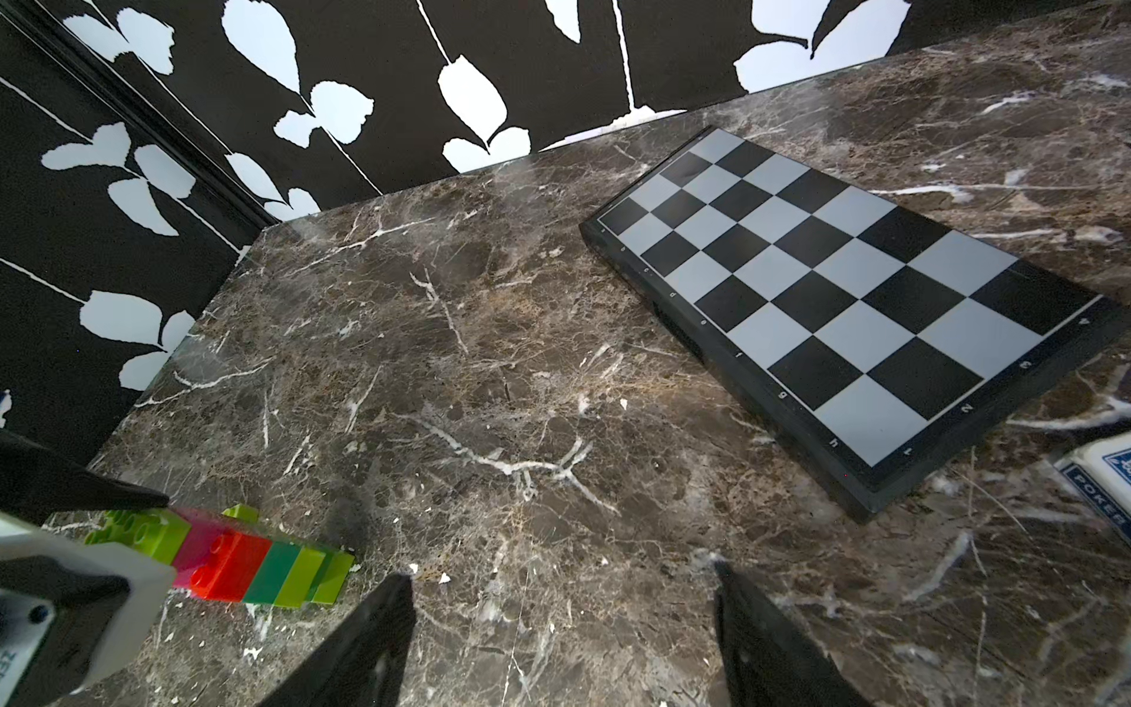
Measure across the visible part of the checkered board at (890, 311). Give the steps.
True size ≈ 27.8 cm
Opposite edges: (712, 127), (997, 421)
Apparent size = √((997 - 712)² + (421 - 127)²) = 409 px
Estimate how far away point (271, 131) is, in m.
0.613
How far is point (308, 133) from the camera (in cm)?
60.0
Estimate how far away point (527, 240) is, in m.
0.419
